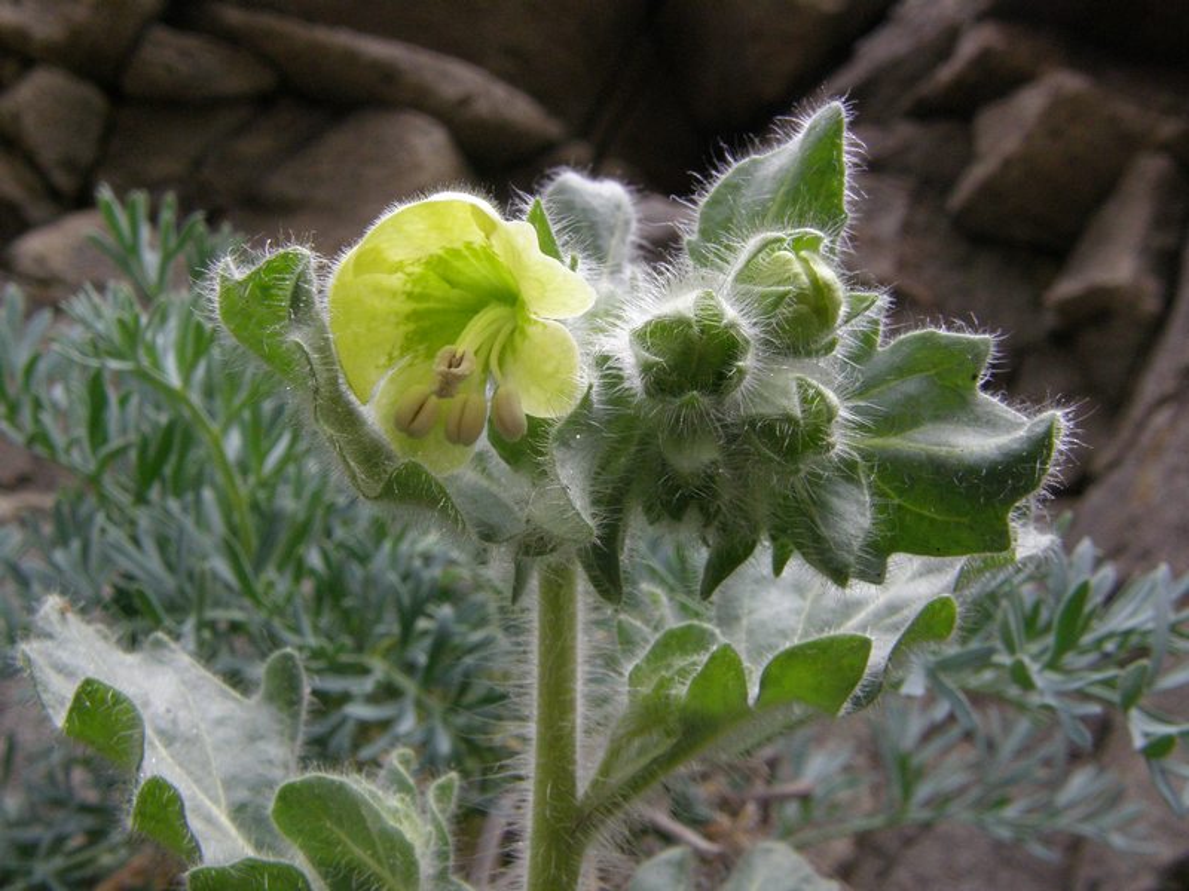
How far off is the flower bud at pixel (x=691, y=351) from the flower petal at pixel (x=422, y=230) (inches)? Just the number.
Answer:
1.2
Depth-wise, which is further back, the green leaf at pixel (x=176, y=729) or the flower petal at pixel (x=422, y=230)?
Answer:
green leaf
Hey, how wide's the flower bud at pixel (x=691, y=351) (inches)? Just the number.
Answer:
0.4
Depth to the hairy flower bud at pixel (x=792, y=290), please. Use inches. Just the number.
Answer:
6.3
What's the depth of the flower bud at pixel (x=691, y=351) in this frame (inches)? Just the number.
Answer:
6.2
